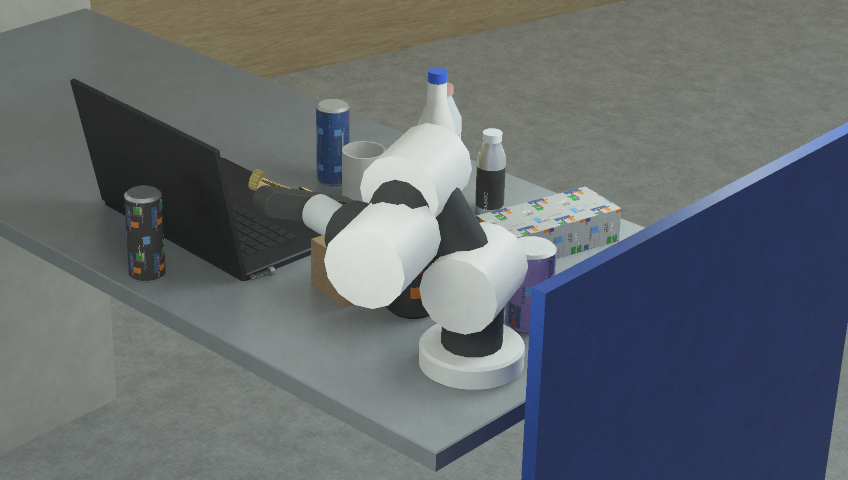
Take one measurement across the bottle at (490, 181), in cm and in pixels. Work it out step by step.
Actual span ≈ 13.4 cm
Endpoints: (489, 211), (492, 128)
Span in pixels = √((492 - 489)² + (211 - 128)²) = 83 px
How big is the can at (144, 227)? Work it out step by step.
Actual span ≈ 14.2 cm
Endpoints: (142, 186), (148, 282)
Span in pixels = √((148 - 142)² + (282 - 186)²) = 96 px
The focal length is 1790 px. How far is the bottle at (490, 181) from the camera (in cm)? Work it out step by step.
Depth = focal length × actual span / span in pixels = 1790 × 13.4 / 83 = 289.0 cm
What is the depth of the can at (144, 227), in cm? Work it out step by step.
Depth = focal length × actual span / span in pixels = 1790 × 14.2 / 96 = 264.8 cm
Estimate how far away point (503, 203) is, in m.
2.797
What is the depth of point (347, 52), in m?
5.948
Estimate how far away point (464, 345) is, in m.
2.335
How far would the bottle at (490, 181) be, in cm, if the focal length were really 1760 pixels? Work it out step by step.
Depth = focal length × actual span / span in pixels = 1760 × 13.4 / 83 = 284.1 cm
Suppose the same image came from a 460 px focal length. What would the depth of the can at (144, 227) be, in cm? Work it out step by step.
Depth = focal length × actual span / span in pixels = 460 × 14.2 / 96 = 68.0 cm
